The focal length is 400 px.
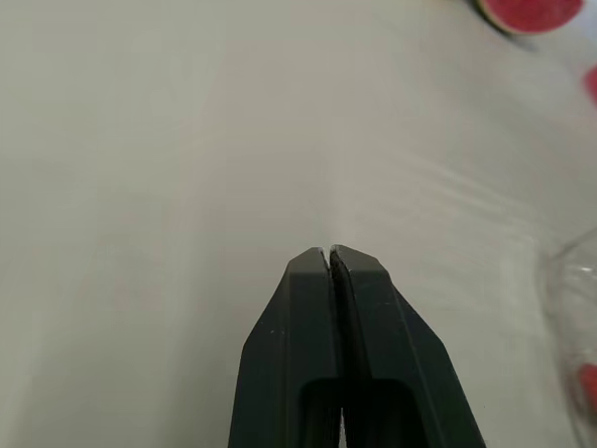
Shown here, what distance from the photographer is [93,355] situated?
91 millimetres

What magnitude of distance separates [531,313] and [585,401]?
44 millimetres

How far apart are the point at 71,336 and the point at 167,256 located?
0.104ft

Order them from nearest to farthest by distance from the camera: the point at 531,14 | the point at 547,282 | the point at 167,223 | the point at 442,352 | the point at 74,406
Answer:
the point at 442,352 < the point at 74,406 < the point at 167,223 < the point at 547,282 < the point at 531,14

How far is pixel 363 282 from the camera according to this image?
7.3 cm

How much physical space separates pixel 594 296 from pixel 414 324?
23.3 centimetres

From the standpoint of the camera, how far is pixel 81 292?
97 millimetres

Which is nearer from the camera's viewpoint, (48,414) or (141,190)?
(48,414)

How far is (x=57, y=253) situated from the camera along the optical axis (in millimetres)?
98

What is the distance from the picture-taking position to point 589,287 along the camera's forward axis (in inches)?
9.36

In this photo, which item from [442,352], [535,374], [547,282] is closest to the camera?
[442,352]

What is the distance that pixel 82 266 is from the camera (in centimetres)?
10.0

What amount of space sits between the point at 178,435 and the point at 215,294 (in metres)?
0.037

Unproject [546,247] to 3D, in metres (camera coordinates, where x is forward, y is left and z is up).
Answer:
(0.232, -0.144, -0.014)

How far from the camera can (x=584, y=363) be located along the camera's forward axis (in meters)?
0.197

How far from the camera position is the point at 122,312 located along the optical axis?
0.325 ft

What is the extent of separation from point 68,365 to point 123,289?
2.2 centimetres

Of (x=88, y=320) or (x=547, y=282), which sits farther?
(x=547, y=282)

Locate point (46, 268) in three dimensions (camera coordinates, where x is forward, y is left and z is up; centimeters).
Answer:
(9.5, 6.2, -1.1)

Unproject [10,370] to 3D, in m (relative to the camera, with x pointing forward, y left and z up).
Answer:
(0.083, 0.062, -0.031)

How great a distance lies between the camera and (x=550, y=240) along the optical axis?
0.238m

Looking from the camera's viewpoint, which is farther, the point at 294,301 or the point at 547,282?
the point at 547,282

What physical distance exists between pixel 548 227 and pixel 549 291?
5.2 cm
